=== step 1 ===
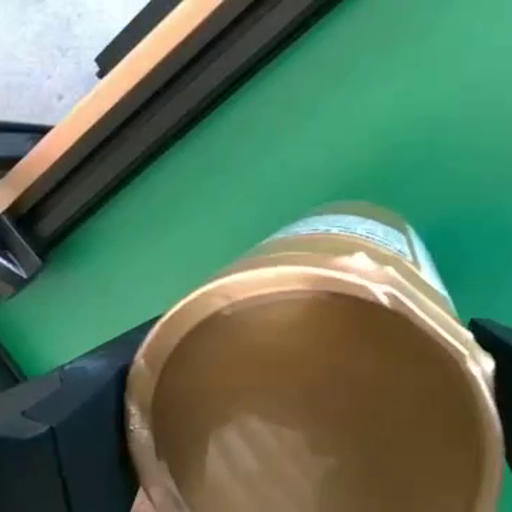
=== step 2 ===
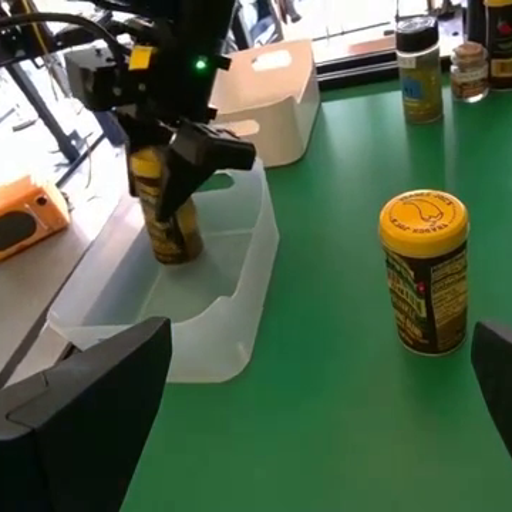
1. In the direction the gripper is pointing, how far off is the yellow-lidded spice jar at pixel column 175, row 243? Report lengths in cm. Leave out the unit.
32.0
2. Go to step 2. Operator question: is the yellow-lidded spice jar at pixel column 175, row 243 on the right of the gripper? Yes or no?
No.
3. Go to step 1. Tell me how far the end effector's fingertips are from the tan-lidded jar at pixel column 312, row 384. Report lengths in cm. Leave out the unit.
2.9
